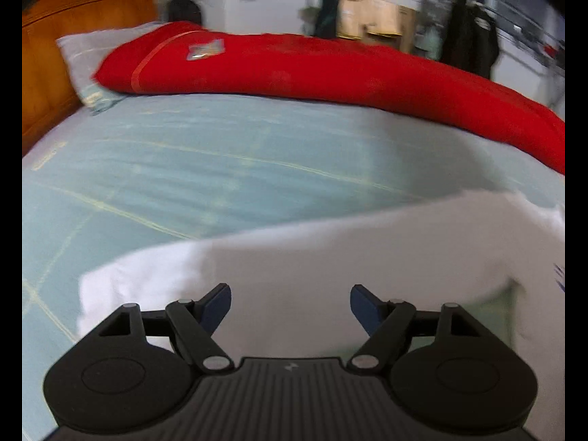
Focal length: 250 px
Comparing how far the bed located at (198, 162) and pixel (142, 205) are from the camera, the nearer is pixel (142, 205).
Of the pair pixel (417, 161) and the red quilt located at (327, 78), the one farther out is the red quilt located at (327, 78).
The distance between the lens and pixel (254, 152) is 36cm.
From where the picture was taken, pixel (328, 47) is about 60cm away.
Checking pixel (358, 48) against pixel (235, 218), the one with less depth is pixel (235, 218).
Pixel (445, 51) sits 109cm from the camera.
